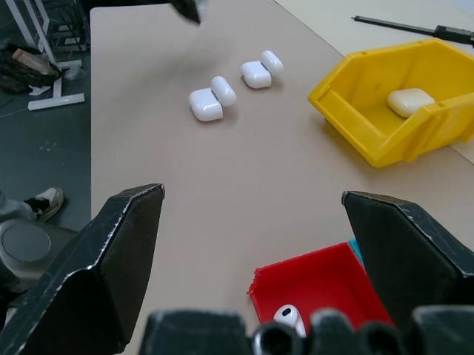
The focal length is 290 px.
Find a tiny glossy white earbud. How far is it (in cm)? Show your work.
Pixel: (257, 73)
Edge pixels: (245, 81), (280, 60)
Apparent size = sqrt((280 - 245)**2 + (81 - 60)**2) = 41 px
Actual size ~ 5.1 cm
Depth = focal length * actual size / apparent size = 290 * 5.1 / 41 = 36.1 cm
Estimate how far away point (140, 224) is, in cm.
7.5
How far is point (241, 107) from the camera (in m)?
0.355
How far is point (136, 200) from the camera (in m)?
0.076
